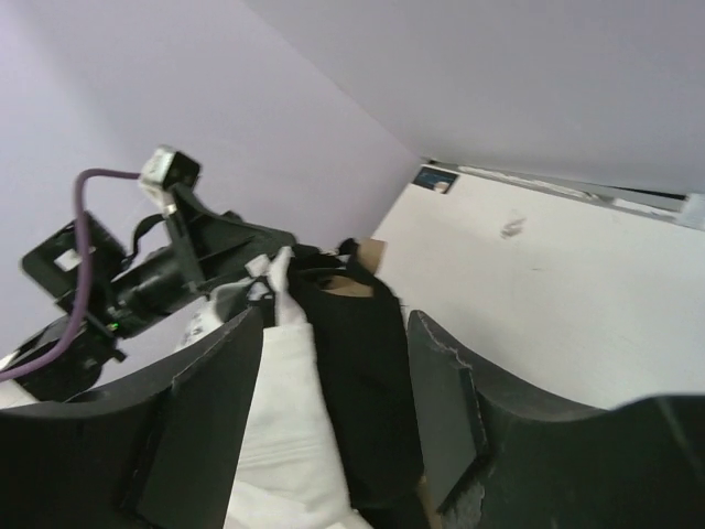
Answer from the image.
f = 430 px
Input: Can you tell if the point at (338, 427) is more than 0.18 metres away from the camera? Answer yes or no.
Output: Yes.
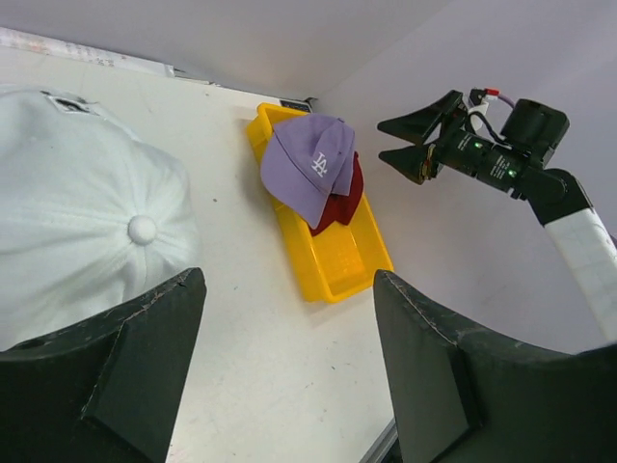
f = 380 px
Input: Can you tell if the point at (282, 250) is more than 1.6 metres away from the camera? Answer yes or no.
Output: No.
